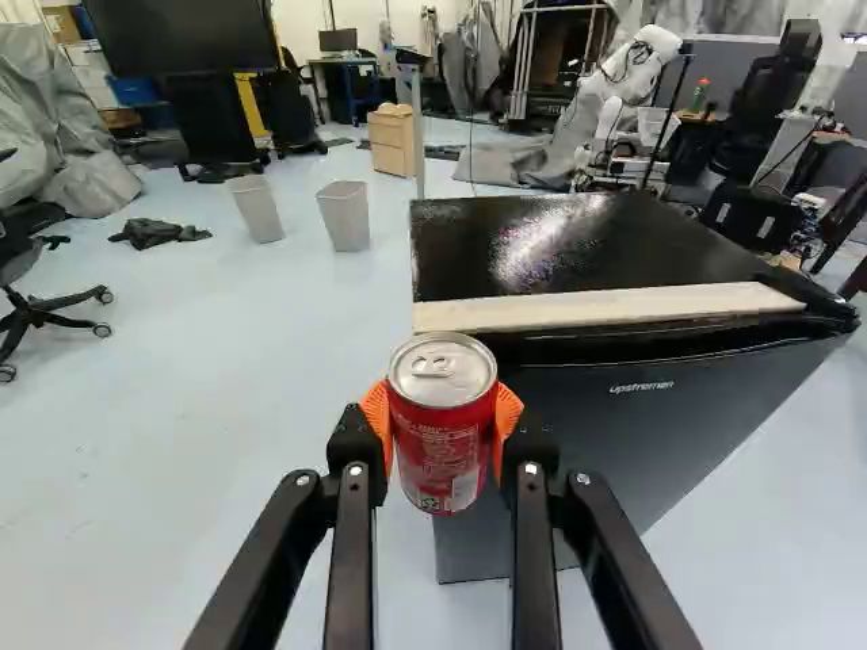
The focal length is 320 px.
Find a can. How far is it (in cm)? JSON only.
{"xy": [440, 385], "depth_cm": 16.1}
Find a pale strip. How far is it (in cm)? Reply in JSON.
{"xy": [691, 301], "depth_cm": 35.3}
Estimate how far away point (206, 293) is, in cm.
184.0
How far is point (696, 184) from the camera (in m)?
2.629
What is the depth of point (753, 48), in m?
2.262
